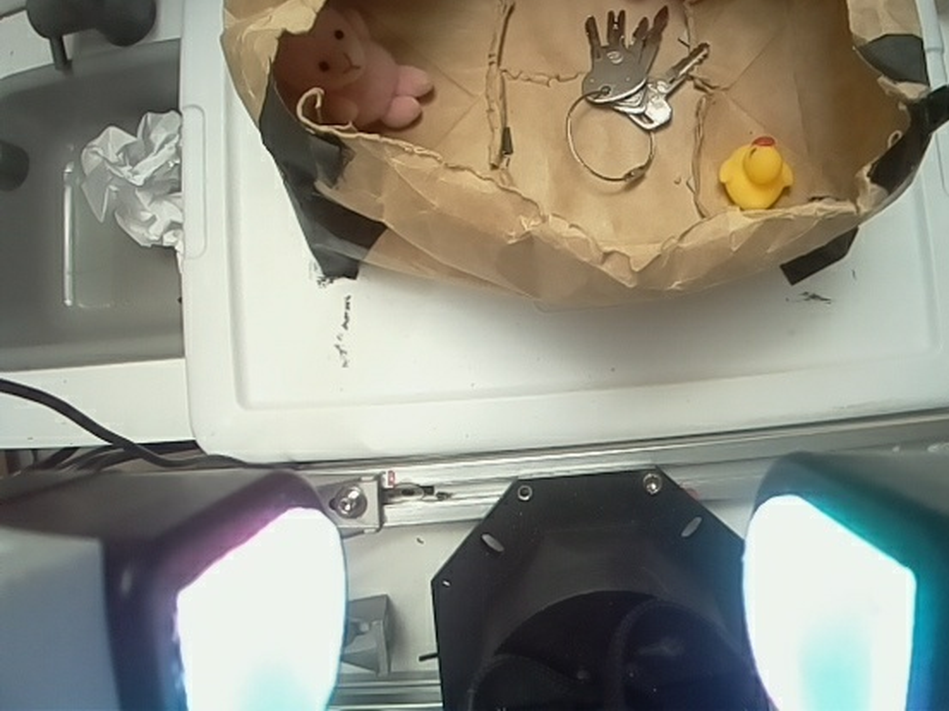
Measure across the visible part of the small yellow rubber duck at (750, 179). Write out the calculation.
Physical size ≈ 2.9 cm
Edge pixels: (727, 194), (783, 160)
Apparent size = sqrt((783 - 727)^2 + (194 - 160)^2) = 66 px
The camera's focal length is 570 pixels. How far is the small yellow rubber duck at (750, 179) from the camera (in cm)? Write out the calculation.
Distance = focal length * physical size / apparent size = 570 * 2.9 / 66 = 25.0 cm
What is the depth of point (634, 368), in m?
0.284
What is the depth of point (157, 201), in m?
0.333
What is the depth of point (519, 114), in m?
0.295
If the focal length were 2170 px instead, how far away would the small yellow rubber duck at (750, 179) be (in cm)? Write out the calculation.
Distance = focal length * physical size / apparent size = 2170 * 2.9 / 66 = 95.3 cm
